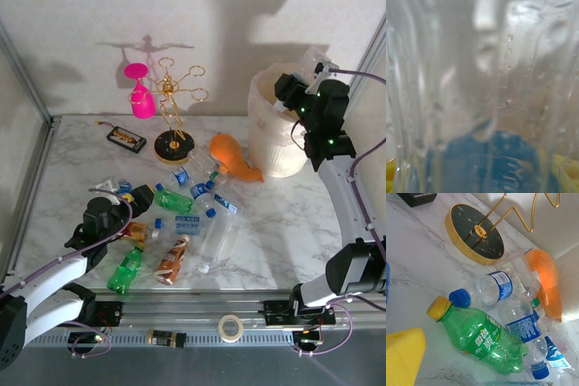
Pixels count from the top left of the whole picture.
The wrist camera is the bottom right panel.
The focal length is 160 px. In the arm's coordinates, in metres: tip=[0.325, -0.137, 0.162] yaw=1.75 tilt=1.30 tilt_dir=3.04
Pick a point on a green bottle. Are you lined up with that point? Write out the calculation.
Green bottle: pixel (481, 339)
Going straight down, the gripper lands at: (412, 370)
Gap right in the image ≈ 0.054 m
Gap up in the image ≈ 0.038 m
Image right, in the arm's axes = (cos(yaw), sin(yaw)) = (cos(1.75), sin(1.75)) = (-0.178, 0.984)
Image up, in the arm's axes = (-sin(yaw), cos(yaw)) = (-0.984, -0.178)
Move = gap right × image right + gap up × image up = 0.054 × (-0.178, 0.984) + 0.038 × (-0.984, -0.178) = (-0.047, 0.046) m
New position = tip + move = (0.325, -0.137) + (-0.047, 0.046) = (0.278, -0.091) m
Distance to move = √((-0.047)² + 0.046²) = 0.066 m
Lined up (within 0.02 m)? 0.066 ≥ 0.02, so no
